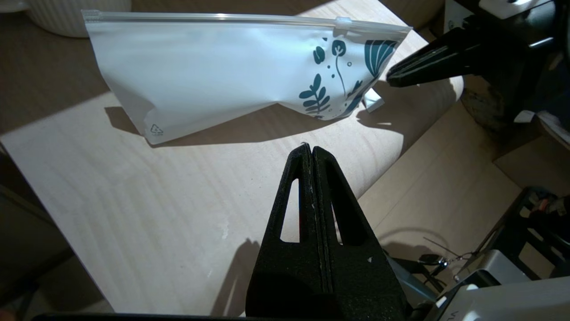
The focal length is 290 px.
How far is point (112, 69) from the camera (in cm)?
18.3
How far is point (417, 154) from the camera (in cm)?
128.9
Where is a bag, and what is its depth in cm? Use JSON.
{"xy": [197, 68], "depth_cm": 19.5}
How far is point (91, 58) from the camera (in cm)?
25.6
